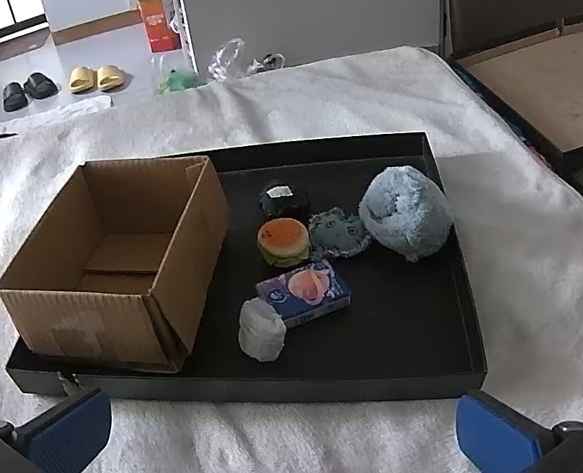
Which one is more distant from the lens: the surface at (238, 245) or the surface at (9, 76)?
surface at (9, 76)
Which one is more distant from the lens: the surface at (274, 378) or the surface at (331, 148)?
surface at (331, 148)
Which one is more distant from the lens: the surface at (549, 169) or the surface at (331, 21)?
surface at (331, 21)
Depth estimate for the surface at (175, 240), please. [centimeters] Just the number.
43.0
Estimate the distance that separates the surface at (274, 378) and the surface at (175, 240). [centimeters] Just the number.
13.9
